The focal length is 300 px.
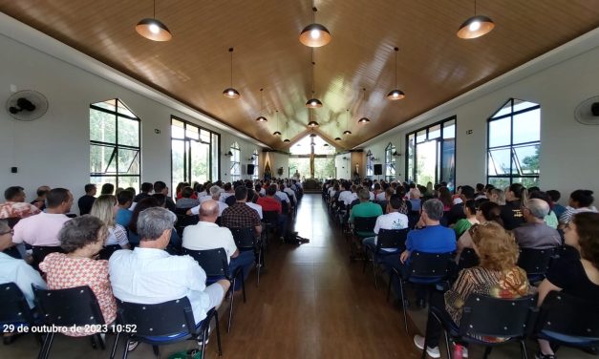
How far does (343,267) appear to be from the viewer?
4.32 meters

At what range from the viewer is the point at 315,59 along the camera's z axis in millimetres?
9219

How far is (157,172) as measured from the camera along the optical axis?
8008 mm

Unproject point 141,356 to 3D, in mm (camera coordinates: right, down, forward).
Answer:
(-1209, 1359, 2279)

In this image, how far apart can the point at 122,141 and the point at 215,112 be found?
4061mm

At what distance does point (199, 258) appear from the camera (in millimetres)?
2584

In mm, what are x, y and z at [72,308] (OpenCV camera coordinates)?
(-1321, 752, 1728)

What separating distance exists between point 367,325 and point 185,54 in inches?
236

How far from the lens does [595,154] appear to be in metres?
4.57

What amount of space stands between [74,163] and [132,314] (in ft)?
16.1

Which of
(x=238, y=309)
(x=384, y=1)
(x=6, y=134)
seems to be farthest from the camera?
(x=384, y=1)

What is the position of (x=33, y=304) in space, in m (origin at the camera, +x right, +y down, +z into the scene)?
(-1.69, 0.79, 1.89)

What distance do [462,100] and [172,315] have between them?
848 centimetres

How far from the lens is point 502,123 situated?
6898 mm

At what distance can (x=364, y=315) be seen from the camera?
2.91 metres

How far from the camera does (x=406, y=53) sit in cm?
672

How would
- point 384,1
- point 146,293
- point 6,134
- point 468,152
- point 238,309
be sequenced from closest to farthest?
point 146,293
point 238,309
point 6,134
point 384,1
point 468,152

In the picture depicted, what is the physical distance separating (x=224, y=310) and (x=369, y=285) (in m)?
1.76

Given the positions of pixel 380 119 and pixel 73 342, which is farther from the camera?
pixel 380 119

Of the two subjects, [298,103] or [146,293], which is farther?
[298,103]

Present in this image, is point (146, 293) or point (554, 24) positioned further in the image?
point (554, 24)

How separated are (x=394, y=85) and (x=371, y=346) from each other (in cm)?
778

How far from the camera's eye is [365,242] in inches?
156
